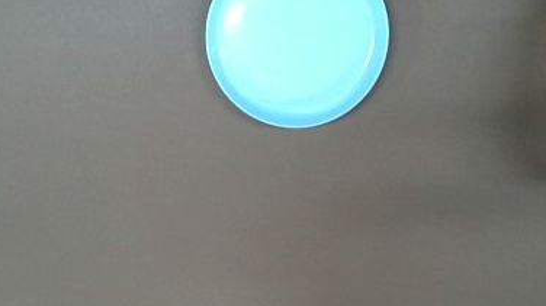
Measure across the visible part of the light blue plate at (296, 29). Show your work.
True size ≈ 18.5 cm
Edges: (206, 34), (388, 34)
Size in pixels = 388 - 206 = 182 px
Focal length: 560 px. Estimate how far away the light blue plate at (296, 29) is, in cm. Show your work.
Depth = focal length · true size / size in pixels = 560 · 18.5 / 182 = 56.9 cm
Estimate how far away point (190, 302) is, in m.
0.662
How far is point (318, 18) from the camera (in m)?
0.577
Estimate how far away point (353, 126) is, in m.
0.603
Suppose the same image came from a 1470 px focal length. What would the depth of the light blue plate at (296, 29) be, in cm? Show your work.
Depth = focal length · true size / size in pixels = 1470 · 18.5 / 182 = 149.4 cm
